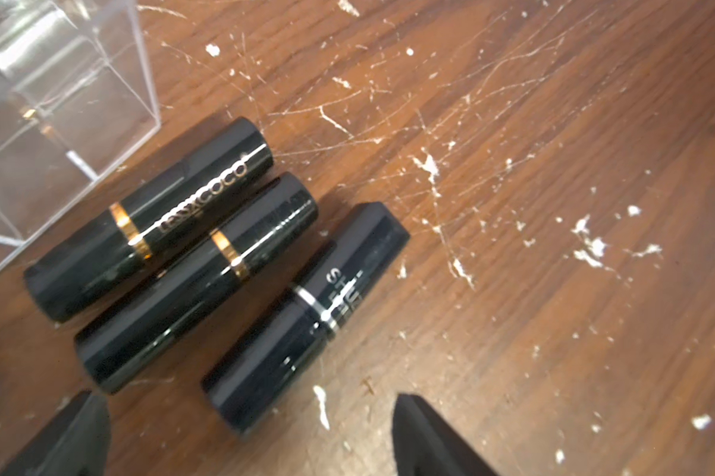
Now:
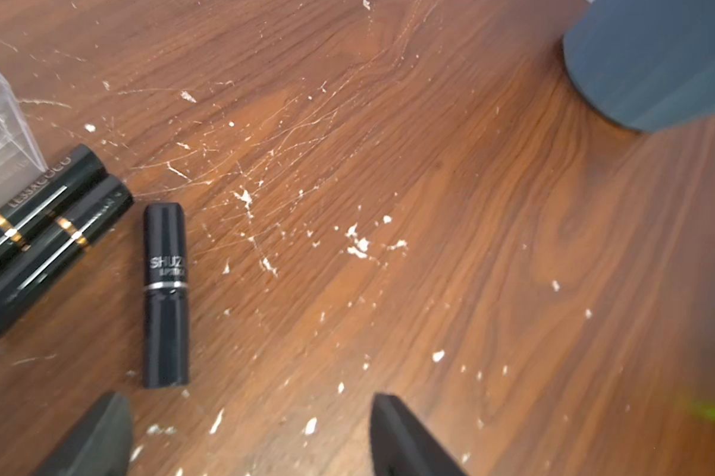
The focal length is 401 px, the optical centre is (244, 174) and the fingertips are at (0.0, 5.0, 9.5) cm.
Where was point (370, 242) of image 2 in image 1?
[608, 245]
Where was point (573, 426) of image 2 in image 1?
out of view
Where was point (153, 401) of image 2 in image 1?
[305, 452]
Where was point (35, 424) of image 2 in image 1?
[151, 471]
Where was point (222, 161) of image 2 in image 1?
[396, 108]
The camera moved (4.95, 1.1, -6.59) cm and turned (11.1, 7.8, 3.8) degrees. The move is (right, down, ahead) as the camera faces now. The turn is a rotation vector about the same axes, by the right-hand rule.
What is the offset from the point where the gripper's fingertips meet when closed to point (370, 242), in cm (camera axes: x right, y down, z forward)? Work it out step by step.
In image 1: (608, 245)
Lens distortion: small
Without the rotation = (608, 245) rotated by (-11.1, -7.8, -3.8) degrees = (538, 295)
Disparity in x = 538 - 370 = 168 px
Pixels from centre = 538 - 244 = 294 px
Depth = (focal length · move right - pixels from centre · move ahead) / disparity = (401 · 4.95 - 294 · (-6.59)) / 168 = (1984.95 - (-1937.46)) / 168 = 3922.41 / 168 = 23.3 cm
Right of the camera ≈ 7.3 cm
Down from the camera ≈ 3.7 cm
From the fingertips = (right, down, depth) - fingertips = (7.3, 3.7, 23.3) - (0.0, 5.0, 9.5) = (7.3, -1.3, 13.8) cm
Is that point where the fingertips would close? no
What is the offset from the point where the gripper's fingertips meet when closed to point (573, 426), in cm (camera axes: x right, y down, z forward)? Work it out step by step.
In image 1: out of view, so can't triangulate
Depth ≈ 22.0 cm
Right of the camera ≈ 18.1 cm
Down from the camera ≈ 12.9 cm
From the fingertips = (right, down, depth) - fingertips = (18.1, 12.9, 22.0) - (0.0, 5.0, 9.5) = (18.1, 7.9, 12.5) cm
Is that point where the fingertips would close? no
